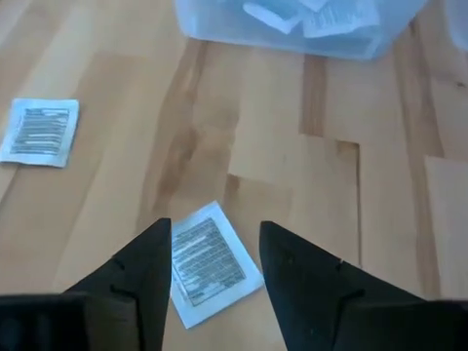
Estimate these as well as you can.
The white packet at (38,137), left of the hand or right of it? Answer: left
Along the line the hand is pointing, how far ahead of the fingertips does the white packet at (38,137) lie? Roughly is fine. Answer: about 13 centimeters
